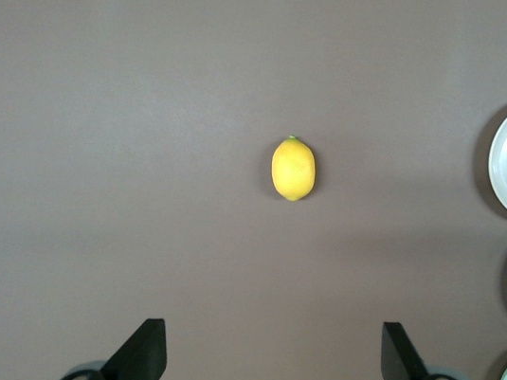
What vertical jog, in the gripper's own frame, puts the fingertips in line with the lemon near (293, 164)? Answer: up 8.2 cm
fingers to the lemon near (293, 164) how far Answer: about 36.1 cm
